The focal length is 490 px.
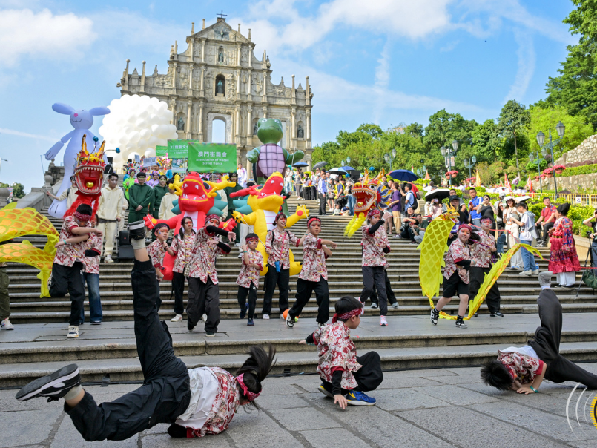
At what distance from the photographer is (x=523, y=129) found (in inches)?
1708

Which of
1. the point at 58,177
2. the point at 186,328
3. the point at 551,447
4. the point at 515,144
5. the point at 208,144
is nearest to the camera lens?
the point at 551,447

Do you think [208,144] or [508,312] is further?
[208,144]

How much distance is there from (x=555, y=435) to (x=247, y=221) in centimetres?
629

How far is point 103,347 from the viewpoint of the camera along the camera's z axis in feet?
16.6

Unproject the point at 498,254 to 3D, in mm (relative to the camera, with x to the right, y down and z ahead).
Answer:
(4791, 717, 11734)

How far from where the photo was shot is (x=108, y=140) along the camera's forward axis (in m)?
28.1

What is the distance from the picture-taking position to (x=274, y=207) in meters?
8.88

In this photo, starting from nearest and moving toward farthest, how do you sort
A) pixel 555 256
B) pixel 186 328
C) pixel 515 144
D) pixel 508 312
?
1. pixel 186 328
2. pixel 508 312
3. pixel 555 256
4. pixel 515 144

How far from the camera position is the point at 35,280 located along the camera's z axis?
8.46 meters

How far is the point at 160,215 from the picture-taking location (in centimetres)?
1091

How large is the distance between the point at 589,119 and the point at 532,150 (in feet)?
17.9

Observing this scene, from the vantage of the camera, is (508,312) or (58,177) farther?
(58,177)

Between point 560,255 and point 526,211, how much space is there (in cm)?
160

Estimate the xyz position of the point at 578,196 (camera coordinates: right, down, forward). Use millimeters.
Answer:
(10764, -1072, 18851)

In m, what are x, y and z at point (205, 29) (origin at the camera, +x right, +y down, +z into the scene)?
(-10.28, -21.39, 53.57)

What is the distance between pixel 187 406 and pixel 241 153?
161 ft

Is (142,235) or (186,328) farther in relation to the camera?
(186,328)

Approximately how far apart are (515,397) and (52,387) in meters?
3.48

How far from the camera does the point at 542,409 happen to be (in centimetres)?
370

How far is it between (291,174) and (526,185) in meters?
11.3

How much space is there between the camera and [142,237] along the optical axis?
121 inches

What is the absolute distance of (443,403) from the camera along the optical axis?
3.88 meters
